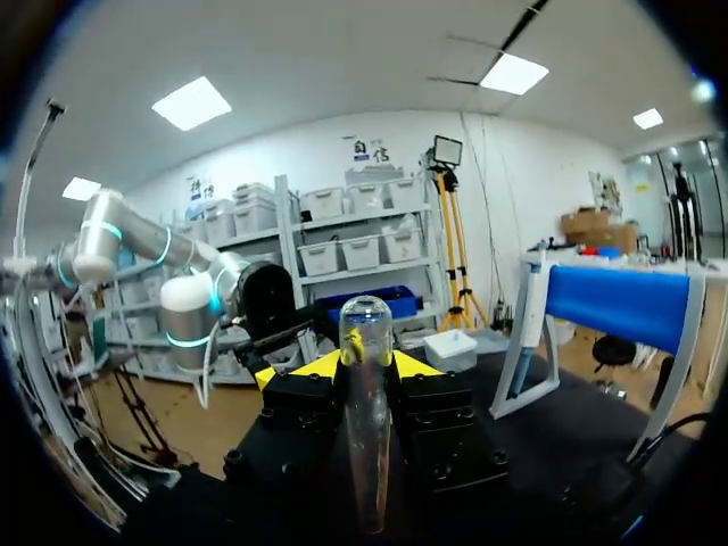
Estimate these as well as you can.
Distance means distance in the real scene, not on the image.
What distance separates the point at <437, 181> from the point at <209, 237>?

1.97m

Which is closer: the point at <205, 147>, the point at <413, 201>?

The nearer one is the point at <413, 201>.

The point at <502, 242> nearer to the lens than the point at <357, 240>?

No

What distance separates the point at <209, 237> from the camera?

Roughly 1.78m.

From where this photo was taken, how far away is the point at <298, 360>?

1.85m from the camera.

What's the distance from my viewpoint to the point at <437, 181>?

Approximately 1.70m.

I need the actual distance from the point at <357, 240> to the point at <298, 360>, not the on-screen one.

1.11m

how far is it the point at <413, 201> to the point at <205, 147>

Roughly 2.51m.

